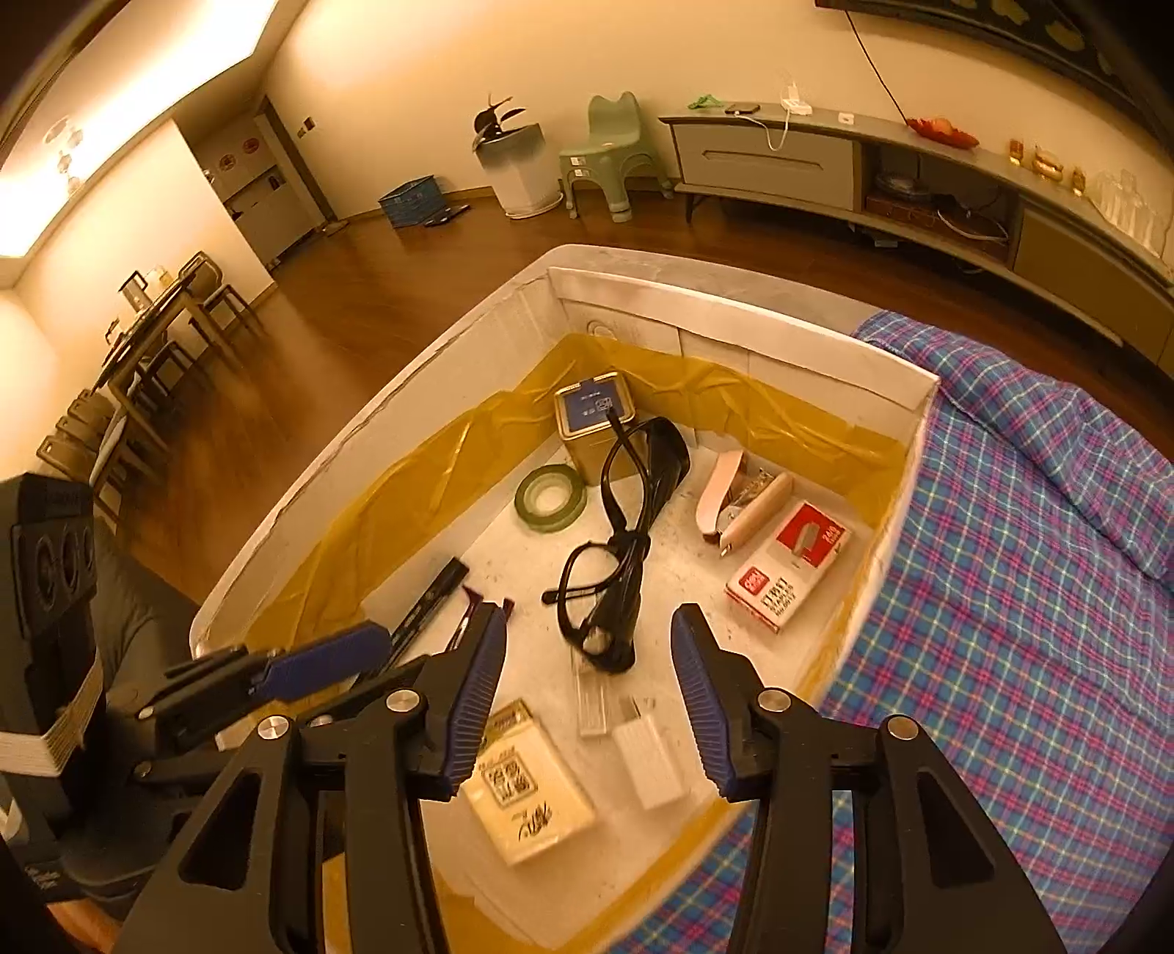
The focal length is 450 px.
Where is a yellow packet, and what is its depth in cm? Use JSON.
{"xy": [529, 800], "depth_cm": 17.4}
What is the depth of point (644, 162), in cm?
143.4
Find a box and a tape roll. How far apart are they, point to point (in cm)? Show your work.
Box: pixel (742, 323), depth: about 18.1 cm
Tape roll: pixel (551, 500), depth: about 29.6 cm
Difference across the image: about 12.1 cm
Depth difference = 29.6 - 18.1 = 11.5 cm
Distance = sqrt(difference across the image^2 + depth difference^2) = sqrt(12.1^2 + 11.5^2) = 16.7 cm
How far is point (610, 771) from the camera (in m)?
0.195
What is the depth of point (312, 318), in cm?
208.2
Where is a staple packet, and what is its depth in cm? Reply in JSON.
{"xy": [789, 566], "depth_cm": 21.4}
